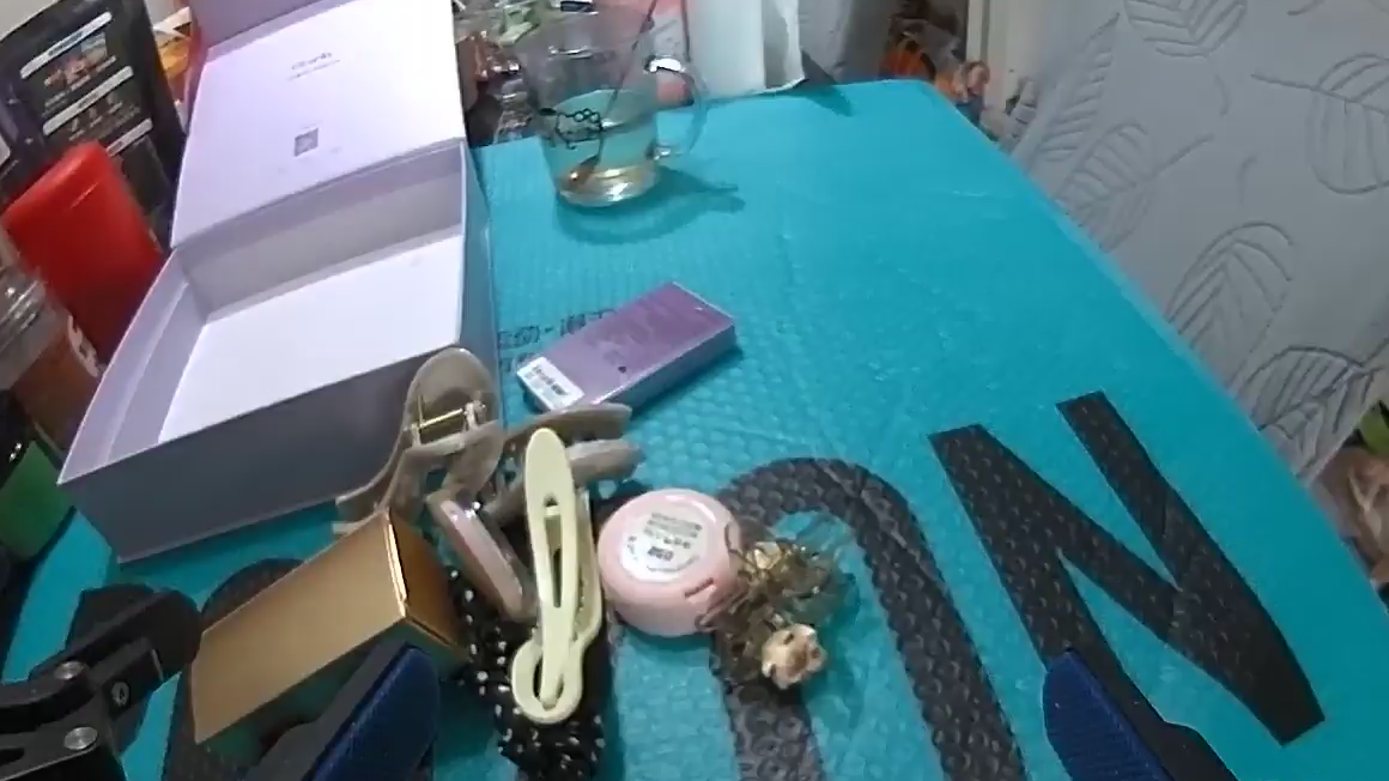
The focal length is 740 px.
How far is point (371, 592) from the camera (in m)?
0.19
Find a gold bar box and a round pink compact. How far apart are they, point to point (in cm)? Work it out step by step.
Gold bar box: at (280, 655), depth ≈ 18.6 cm
Round pink compact: at (667, 548), depth ≈ 23.7 cm
Difference across the image ≈ 12.1 cm
Depth difference = 23.7 - 18.6 = 5.1 cm
Total distance = sqrt(difference across the image^2 + depth difference^2) = sqrt(12.1^2 + 5.1^2) = 13.1 cm
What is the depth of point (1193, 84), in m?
0.37
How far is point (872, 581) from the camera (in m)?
0.25
